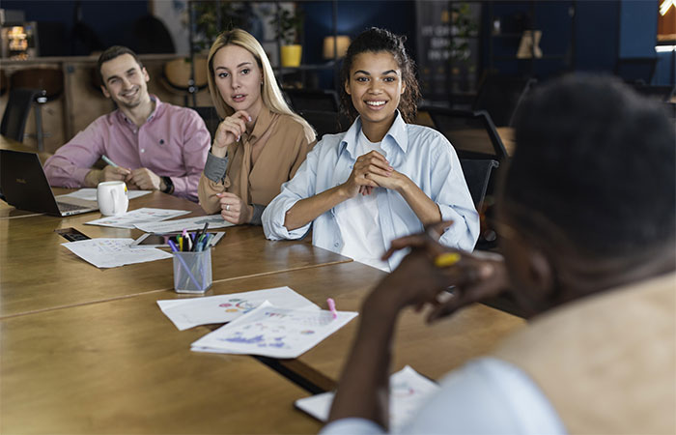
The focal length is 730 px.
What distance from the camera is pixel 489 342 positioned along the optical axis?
128 centimetres

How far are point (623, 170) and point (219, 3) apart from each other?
253 inches

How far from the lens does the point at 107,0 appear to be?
9.90 m

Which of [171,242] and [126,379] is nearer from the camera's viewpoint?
[126,379]

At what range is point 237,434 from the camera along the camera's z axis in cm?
99

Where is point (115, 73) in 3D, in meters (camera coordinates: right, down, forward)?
(-1.06, -0.68, 3.48)

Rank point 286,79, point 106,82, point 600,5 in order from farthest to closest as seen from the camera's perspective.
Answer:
1. point 600,5
2. point 286,79
3. point 106,82

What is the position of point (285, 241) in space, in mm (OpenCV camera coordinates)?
(-154, 69, 2143)

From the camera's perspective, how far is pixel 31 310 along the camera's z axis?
5.04ft

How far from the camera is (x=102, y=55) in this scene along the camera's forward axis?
3.54 meters

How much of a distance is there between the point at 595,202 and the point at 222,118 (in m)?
2.43

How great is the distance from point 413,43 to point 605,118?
37.7 feet

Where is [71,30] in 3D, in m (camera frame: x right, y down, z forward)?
(-3.54, -2.49, 9.71)

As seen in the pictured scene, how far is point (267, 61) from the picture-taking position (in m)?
2.77

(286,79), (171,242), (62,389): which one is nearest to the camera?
(62,389)

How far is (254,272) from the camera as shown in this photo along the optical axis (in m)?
1.78

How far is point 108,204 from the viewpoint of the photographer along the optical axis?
2510 millimetres

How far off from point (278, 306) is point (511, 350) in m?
0.90

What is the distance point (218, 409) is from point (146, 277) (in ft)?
2.50

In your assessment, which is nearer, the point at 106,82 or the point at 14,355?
the point at 14,355

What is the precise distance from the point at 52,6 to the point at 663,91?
7.70 meters

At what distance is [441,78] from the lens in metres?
10.9

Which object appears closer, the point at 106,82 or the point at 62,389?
the point at 62,389
